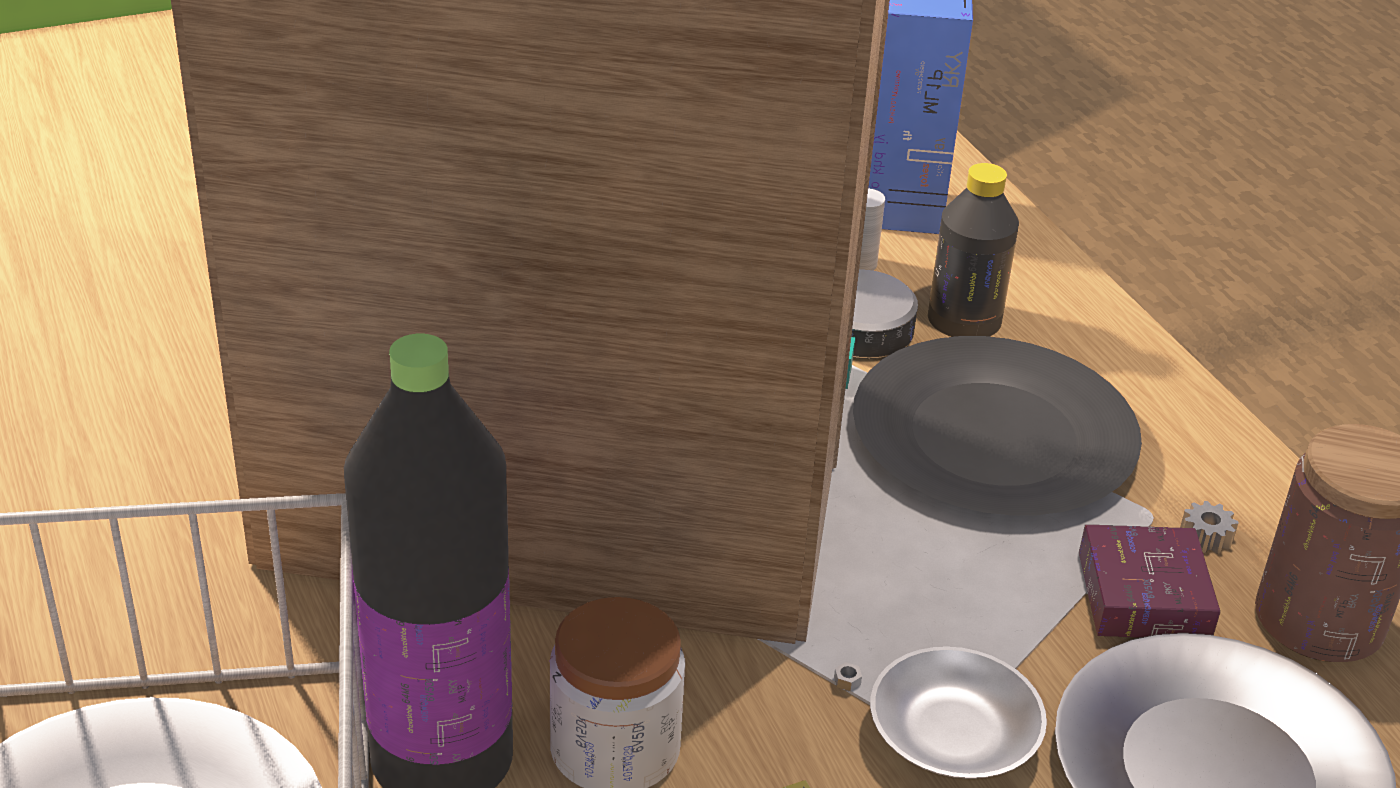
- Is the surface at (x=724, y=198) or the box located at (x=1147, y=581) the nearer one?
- Pretty sure it's the surface at (x=724, y=198).
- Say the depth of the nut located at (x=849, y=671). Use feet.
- Somewhere near 4.1 feet.
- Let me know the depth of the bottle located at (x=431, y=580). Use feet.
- I'd say 3.4 feet.
